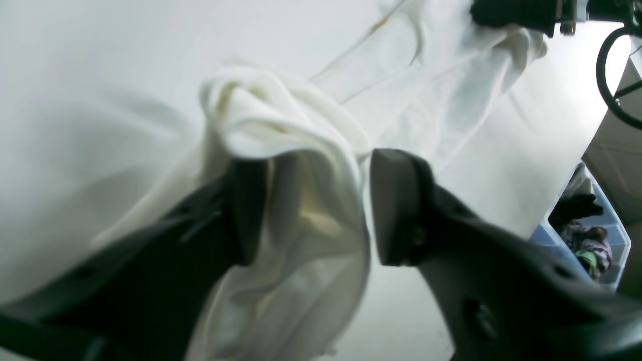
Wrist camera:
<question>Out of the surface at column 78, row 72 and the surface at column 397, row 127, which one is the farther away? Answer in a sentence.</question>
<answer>The surface at column 397, row 127, it's more distant.</answer>
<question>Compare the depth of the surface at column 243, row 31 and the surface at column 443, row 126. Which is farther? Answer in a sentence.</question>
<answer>The more distant is the surface at column 443, row 126.</answer>
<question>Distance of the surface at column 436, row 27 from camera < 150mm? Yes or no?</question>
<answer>No.</answer>
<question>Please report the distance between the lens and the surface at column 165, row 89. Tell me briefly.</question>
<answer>Maybe 208mm.</answer>
